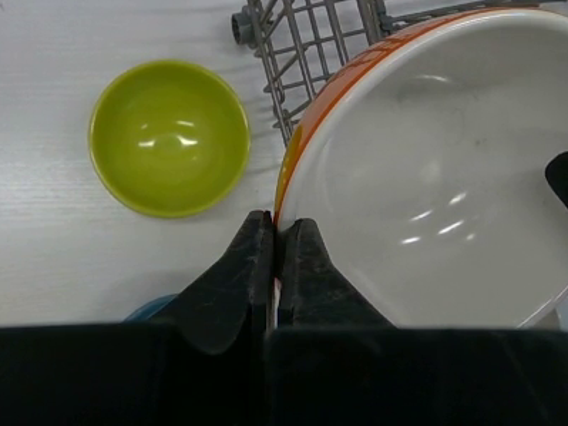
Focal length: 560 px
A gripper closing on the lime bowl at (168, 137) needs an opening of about 11.2 centimetres.
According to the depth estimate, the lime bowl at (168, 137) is 43.0 centimetres from the camera.
